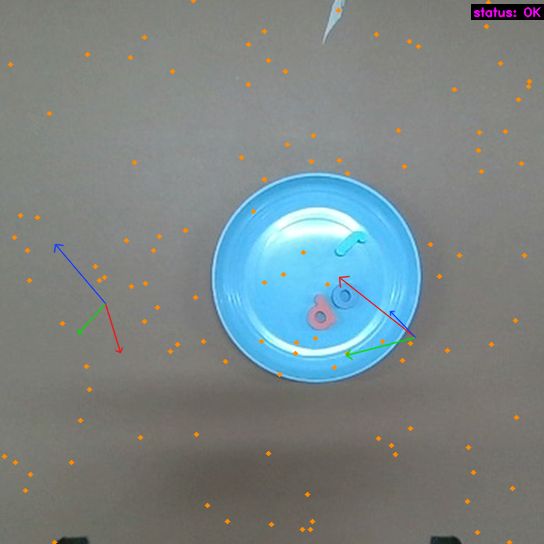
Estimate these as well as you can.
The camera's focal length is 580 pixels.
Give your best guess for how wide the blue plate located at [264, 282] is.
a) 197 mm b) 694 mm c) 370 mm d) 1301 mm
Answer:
a
